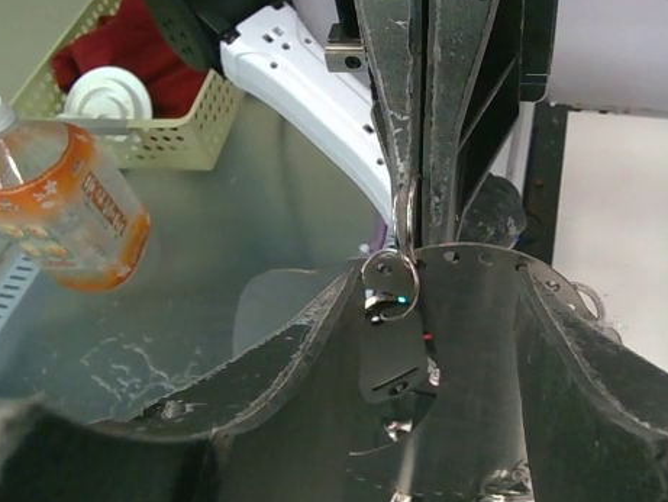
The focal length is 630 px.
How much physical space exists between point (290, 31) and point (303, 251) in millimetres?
221

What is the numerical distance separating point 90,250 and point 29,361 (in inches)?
4.73

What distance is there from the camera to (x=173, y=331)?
23.68 inches

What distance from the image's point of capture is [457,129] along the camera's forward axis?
0.515 ft

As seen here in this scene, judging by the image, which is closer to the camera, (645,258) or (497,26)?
(497,26)

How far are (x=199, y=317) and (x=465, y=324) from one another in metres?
0.476

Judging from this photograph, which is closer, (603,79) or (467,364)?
(467,364)

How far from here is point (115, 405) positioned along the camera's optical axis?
0.573 meters

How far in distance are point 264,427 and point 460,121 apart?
108 millimetres

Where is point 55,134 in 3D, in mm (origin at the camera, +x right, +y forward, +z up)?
(-224, 552, 97)

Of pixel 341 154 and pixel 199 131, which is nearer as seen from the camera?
pixel 341 154

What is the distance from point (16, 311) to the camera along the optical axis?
0.656m

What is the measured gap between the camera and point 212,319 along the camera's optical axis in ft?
1.964

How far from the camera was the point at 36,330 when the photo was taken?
63.9 cm

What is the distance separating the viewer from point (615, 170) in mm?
599

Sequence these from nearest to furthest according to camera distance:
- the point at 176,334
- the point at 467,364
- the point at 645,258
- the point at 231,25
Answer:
the point at 467,364
the point at 231,25
the point at 645,258
the point at 176,334

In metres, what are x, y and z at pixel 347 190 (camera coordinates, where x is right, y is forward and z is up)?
(0.016, 0.651, 0.063)

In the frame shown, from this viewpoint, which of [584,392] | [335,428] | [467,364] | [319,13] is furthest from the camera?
[319,13]

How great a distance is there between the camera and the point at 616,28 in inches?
24.31

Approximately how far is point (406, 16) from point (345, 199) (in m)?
0.490

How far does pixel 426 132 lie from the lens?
16.0cm

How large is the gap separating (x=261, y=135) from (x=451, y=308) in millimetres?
597

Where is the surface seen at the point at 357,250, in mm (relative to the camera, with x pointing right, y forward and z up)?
(24, 608, 1)
